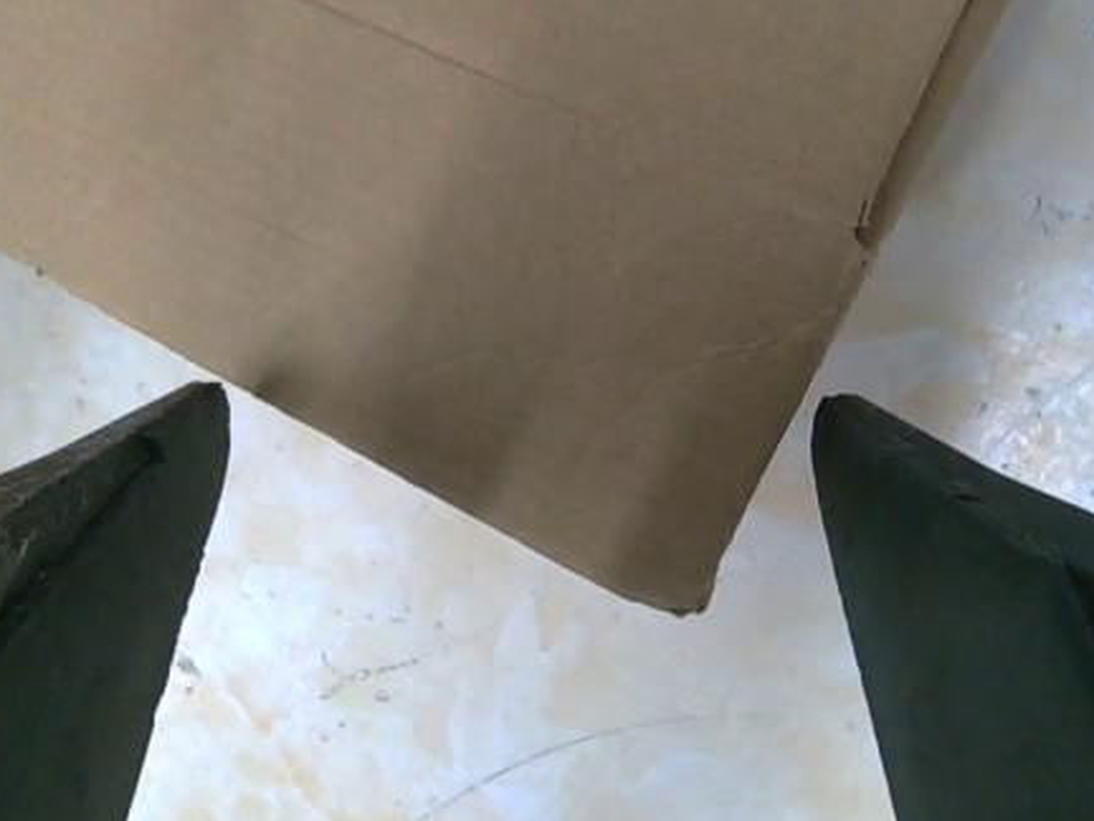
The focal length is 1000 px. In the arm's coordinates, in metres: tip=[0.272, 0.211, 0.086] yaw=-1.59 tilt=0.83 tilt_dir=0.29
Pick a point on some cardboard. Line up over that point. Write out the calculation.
Cardboard: at (446, 46)
Where the gripper would land: (509, 423)
Offset right in the image ≈ -0.008 m
Offset up in the image ≈ 0.056 m
Image right, in the arm's axes = (cos(yaw), sin(yaw)) = (cos(-1.59), sin(-1.59)) = (-0.019, -1.000)
Image up, in the arm's axes = (-sin(yaw), cos(yaw)) = (1.000, -0.019)
Move = offset right * image right + offset up * image up = -0.008 * (-0.019, -1.000) + 0.056 * (1.000, -0.019) = (0.056, 0.007) m
Target = tip + move = (0.272, 0.211) + (0.056, 0.007) = (0.328, 0.218) m
Distance to move = sqrt(0.056^2 + 0.007^2) = 0.056 m
Lined up before the move (within 0.02 m)? 0.056 >= 0.02, so no
